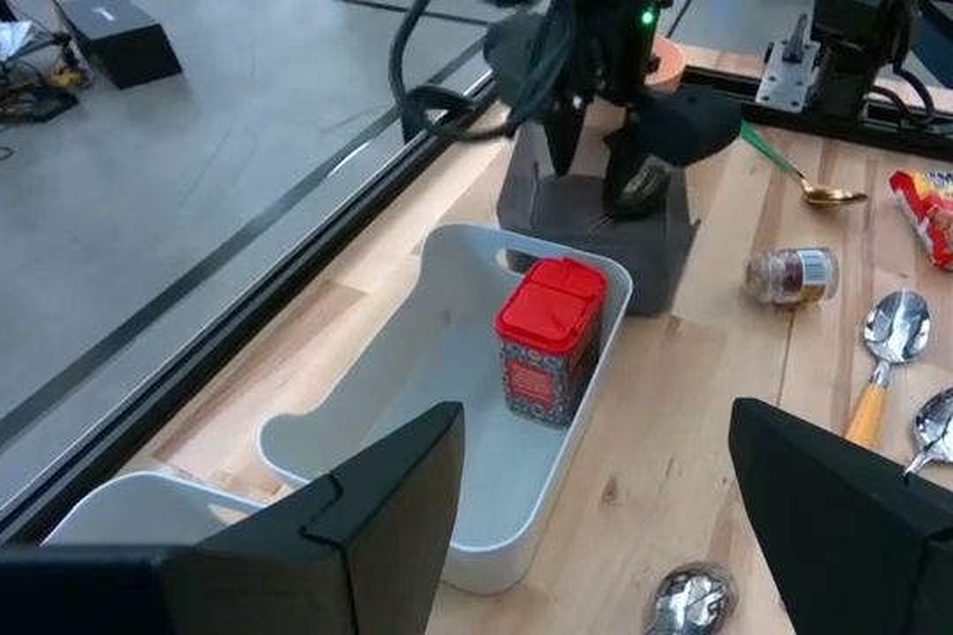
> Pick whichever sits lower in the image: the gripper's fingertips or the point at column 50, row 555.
the point at column 50, row 555
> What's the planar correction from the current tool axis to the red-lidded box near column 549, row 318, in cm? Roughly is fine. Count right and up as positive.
[-1, -5]
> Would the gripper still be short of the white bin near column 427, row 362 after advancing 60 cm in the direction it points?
no
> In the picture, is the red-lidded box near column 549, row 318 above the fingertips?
yes
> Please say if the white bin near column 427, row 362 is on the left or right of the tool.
left
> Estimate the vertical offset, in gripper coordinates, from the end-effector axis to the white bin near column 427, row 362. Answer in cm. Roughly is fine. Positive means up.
-11
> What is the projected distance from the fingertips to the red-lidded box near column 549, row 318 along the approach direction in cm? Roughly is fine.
20
